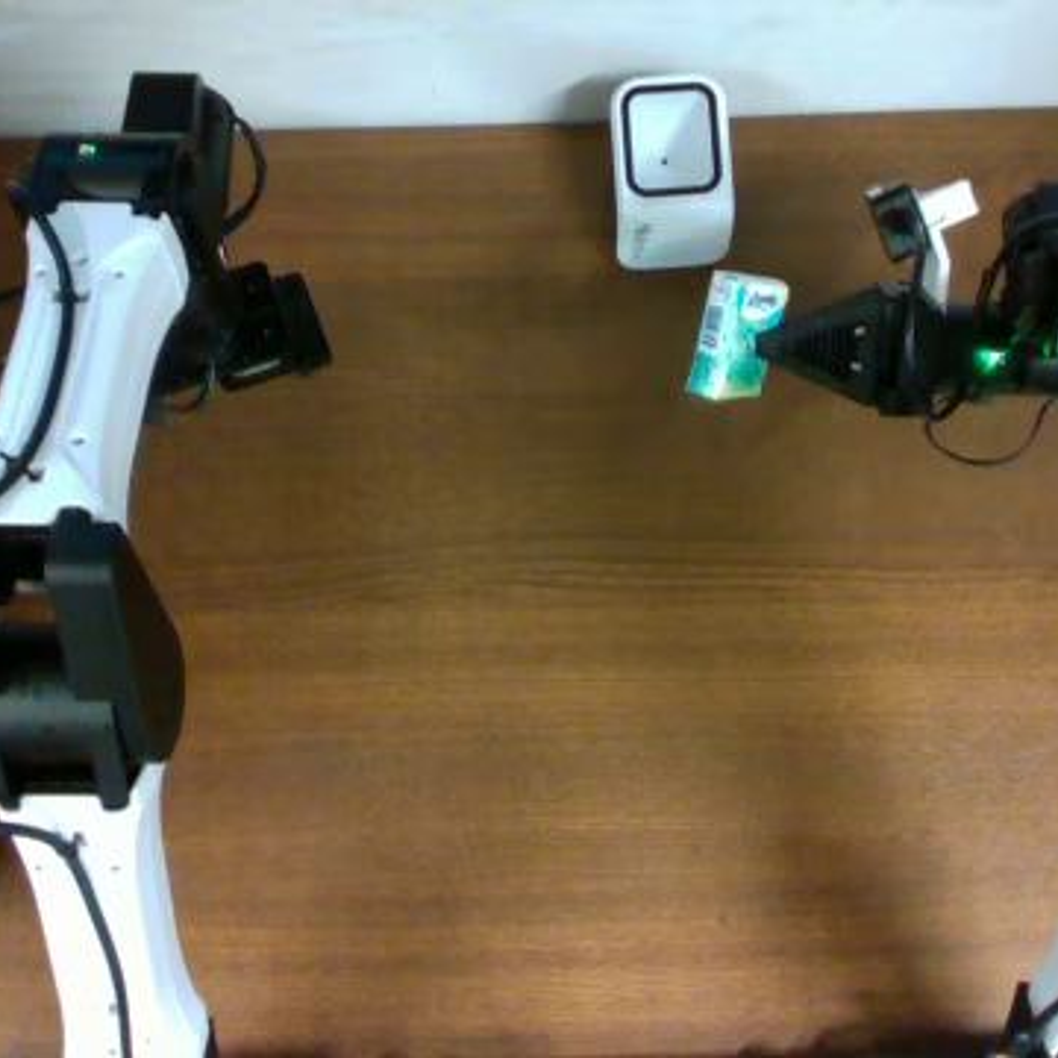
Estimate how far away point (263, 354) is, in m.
0.815
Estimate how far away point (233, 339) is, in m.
0.798
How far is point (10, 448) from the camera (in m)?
0.552
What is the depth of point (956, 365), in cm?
80.4
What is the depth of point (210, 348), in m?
0.784
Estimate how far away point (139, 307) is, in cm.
61.2
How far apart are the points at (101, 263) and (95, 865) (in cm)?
27.1
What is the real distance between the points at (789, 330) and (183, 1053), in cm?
53.1
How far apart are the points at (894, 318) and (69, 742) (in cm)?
51.9
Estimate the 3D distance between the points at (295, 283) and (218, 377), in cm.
8.8
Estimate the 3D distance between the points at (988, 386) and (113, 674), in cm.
53.8
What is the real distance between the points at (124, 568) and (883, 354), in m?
0.477
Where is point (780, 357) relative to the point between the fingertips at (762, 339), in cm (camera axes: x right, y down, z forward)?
1.0, 1.1, -0.3
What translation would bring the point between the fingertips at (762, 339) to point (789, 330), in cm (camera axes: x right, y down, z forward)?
1.5, -0.4, -1.0
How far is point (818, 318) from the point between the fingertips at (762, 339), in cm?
3.7
